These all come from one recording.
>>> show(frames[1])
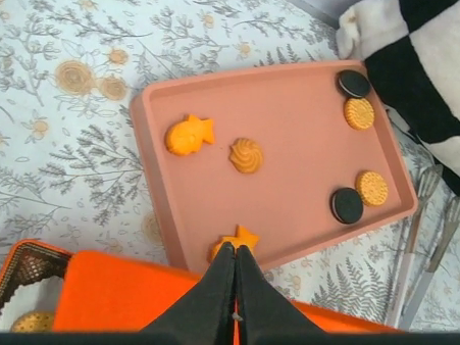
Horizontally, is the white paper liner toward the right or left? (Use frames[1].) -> left
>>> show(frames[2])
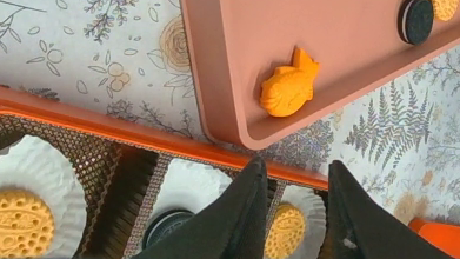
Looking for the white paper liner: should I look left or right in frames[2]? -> left
